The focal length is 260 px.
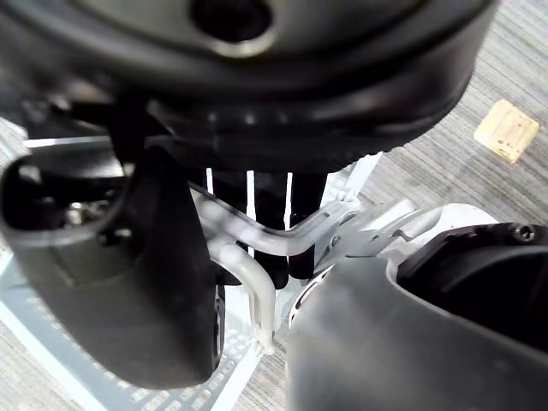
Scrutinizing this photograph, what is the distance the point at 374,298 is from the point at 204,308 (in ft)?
0.214

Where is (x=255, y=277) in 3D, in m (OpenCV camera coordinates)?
(-0.008, 0.024, 0.090)

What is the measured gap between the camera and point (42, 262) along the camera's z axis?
0.042m

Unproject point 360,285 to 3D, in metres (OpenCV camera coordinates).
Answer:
(0.036, 0.033, 0.113)

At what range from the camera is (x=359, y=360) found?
80 millimetres

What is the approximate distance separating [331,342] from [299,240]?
0.039 m

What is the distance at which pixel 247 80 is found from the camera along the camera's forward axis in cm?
4.4

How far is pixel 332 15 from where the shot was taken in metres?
0.041

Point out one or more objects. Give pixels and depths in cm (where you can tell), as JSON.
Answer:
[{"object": "basket", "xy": [51, 347]}, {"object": "small wooden block", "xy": [506, 130], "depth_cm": 58.3}]

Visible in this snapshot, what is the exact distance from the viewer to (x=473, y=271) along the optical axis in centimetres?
11.6

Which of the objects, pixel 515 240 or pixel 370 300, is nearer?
pixel 370 300

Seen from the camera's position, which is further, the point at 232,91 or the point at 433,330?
the point at 433,330

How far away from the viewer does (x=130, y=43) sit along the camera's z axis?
0.126ft

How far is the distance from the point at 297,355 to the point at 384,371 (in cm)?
4.0

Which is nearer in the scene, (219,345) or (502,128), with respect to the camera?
(219,345)

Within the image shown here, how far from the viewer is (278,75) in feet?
0.146

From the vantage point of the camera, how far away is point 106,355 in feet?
0.197

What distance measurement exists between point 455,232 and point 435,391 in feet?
0.352
